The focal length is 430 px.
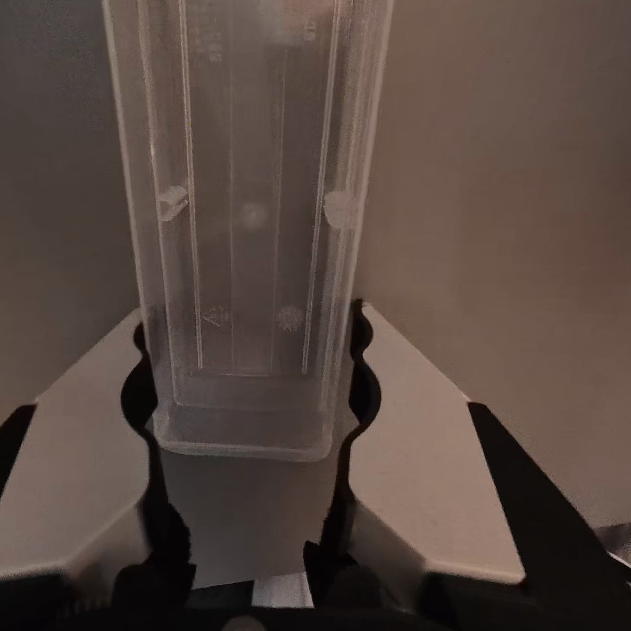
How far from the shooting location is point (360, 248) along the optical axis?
0.15 meters

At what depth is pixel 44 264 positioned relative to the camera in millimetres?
140

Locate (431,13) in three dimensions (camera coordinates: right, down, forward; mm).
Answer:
(28, -76, 121)

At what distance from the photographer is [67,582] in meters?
0.06

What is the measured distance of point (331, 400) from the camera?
0.501 feet

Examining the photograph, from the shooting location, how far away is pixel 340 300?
5.42 inches

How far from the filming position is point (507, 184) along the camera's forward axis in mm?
141

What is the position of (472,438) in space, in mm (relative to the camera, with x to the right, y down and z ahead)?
(29, 24, 86)

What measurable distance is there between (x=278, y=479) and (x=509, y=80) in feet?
0.54

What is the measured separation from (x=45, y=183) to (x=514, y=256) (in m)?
0.15

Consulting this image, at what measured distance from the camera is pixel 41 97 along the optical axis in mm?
120

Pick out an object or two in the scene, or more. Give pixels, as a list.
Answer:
- clear drawer (255,110)

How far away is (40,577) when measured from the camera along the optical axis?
0.05 meters
